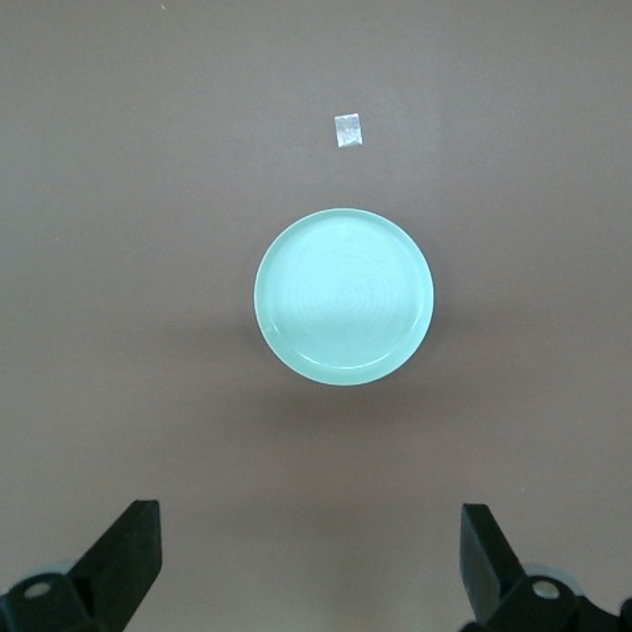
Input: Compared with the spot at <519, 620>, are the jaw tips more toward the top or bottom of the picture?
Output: top
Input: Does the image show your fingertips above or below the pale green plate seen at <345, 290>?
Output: below
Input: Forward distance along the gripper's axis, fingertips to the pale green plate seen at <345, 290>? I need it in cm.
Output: 38cm
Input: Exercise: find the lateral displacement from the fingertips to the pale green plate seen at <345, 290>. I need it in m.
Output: right by 0.01m
